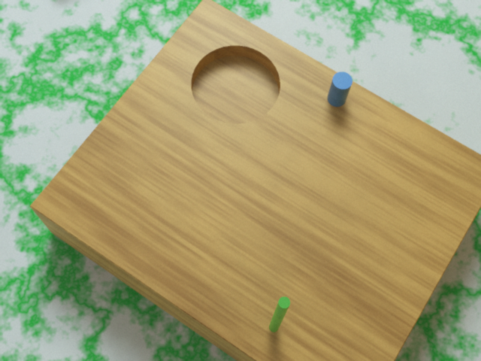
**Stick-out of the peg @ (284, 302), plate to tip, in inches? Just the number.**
2.5

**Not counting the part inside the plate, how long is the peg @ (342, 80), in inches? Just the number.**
0.8

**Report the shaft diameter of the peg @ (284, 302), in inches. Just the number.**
0.2

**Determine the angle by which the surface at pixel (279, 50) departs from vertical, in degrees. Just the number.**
90

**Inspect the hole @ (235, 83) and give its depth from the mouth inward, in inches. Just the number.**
0.5

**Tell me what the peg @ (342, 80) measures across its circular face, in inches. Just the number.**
0.4

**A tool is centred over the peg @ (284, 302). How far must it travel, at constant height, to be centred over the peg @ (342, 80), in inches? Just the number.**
5.4

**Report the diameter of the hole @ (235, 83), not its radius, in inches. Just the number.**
2.1

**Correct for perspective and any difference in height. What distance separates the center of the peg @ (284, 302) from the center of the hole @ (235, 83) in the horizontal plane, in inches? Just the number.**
5.6

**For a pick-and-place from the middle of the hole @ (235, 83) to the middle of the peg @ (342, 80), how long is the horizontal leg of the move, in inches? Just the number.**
2.3

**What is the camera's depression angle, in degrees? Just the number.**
68

